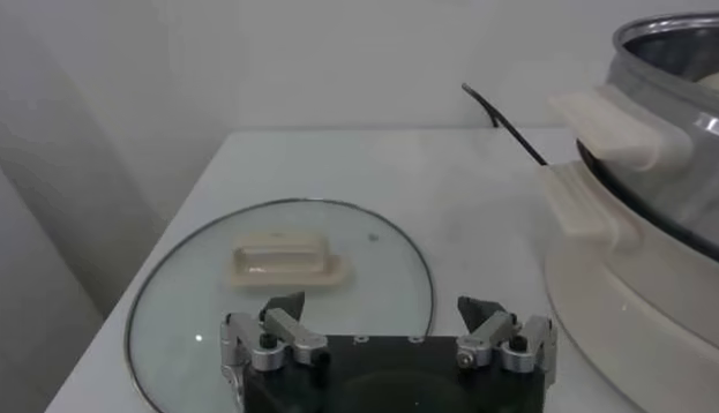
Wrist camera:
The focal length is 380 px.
- distance camera to the surface at [202, 231]: 42.2 cm.
- direct distance the surface at [60, 263]–the surface at [58, 403]: 43.7 cm.
- distance from camera to the surface at [58, 403]: 28.1 cm.
- depth to the surface at [503, 209]: 45.0 cm.
- farther from lens, the surface at [57, 267] or the surface at [694, 150]: The surface at [57, 267].
- the surface at [650, 142] z-depth: 18.7 cm.
